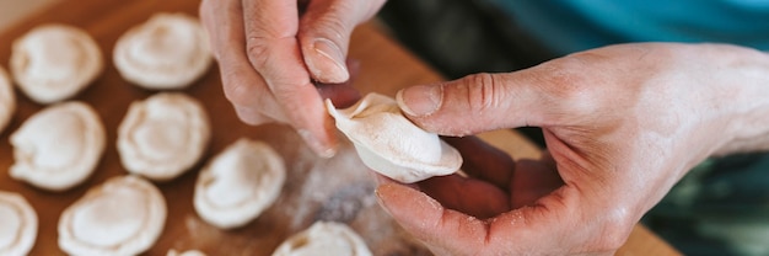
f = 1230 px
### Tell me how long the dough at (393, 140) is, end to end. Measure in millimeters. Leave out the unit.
55

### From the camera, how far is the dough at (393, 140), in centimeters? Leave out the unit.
46.5

